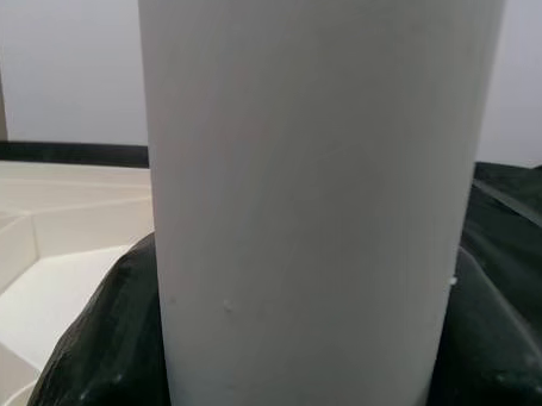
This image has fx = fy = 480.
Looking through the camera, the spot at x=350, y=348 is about 55 millimeters away.
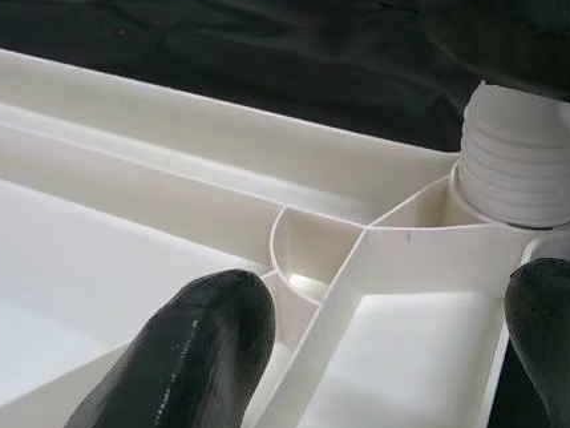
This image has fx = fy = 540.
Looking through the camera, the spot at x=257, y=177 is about 264 millimeters away.
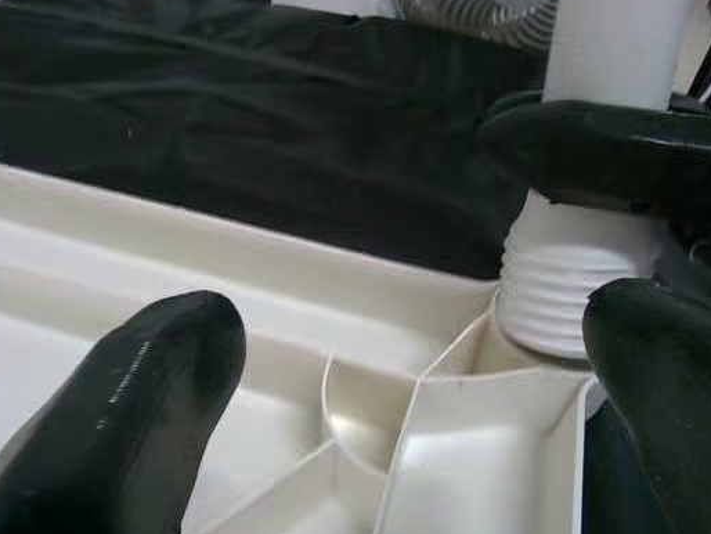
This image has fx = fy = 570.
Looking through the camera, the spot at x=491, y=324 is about 228 millimeters away.
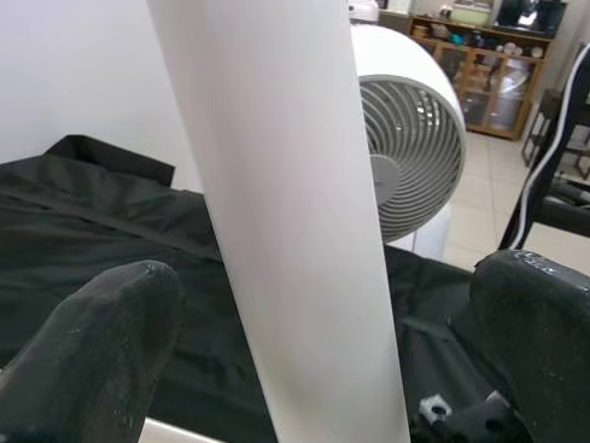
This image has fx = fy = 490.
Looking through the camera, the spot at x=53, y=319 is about 70 millimeters away.
